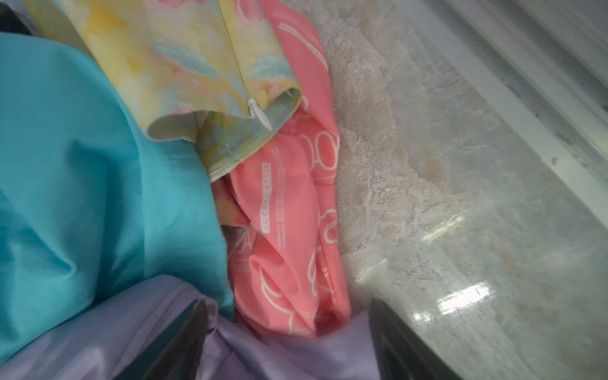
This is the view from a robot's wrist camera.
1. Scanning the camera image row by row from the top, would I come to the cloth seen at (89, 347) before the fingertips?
No.
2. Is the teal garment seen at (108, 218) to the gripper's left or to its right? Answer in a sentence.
For alignment with the teal garment seen at (108, 218), the direction of travel is left.
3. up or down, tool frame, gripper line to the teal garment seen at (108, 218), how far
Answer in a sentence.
In the gripper's frame, the teal garment seen at (108, 218) sits relative to its pointing line, up or down, at 0.7 inches up.
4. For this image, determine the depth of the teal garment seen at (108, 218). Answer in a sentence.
The teal garment seen at (108, 218) is at a depth of 4.9 inches.
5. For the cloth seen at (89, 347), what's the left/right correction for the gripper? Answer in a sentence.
The TCP must translate sideways to align with the cloth seen at (89, 347), by 3.8 inches to the left.
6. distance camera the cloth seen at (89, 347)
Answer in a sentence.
Measured from the camera, the cloth seen at (89, 347) is 4.1 inches away.
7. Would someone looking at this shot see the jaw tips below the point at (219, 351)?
No.
